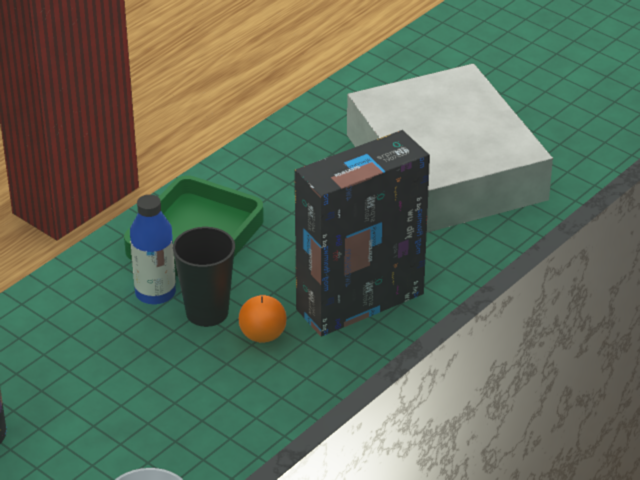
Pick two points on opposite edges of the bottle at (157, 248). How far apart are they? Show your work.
Real size ≈ 5.2 cm
Endpoints: (131, 250), (172, 247)
Size in pixels = √((172 − 131)² + (250 − 247)²) = 41 px
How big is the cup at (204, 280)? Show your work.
Real size ≈ 12.8 cm
Endpoints: (204, 227), (204, 326)
Size in pixels = 326 − 227 = 99 px
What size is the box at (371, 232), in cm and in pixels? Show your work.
Real size ≈ 17.2 cm
Endpoints: (295, 234), (426, 232)
Size in pixels = √((426 − 295)² + (234 − 232)²) = 131 px
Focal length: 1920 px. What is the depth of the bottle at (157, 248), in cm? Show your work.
Depth = focal length × real size / size in pixels = 1920 × 5.2 / 41 = 243.5 cm
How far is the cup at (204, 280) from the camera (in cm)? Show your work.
Depth = focal length × real size / size in pixels = 1920 × 12.8 / 99 = 248.2 cm
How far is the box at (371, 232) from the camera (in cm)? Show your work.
Depth = focal length × real size / size in pixels = 1920 × 17.2 / 131 = 252.1 cm
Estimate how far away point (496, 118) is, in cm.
269.4
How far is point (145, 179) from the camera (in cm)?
414.0
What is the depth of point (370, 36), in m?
4.567
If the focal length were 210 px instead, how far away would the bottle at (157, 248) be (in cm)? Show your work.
Depth = focal length × real size / size in pixels = 210 × 5.2 / 41 = 26.6 cm
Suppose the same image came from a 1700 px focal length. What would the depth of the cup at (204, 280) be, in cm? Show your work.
Depth = focal length × real size / size in pixels = 1700 × 12.8 / 99 = 219.8 cm
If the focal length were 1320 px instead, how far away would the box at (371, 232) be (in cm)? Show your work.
Depth = focal length × real size / size in pixels = 1320 × 17.2 / 131 = 173.3 cm
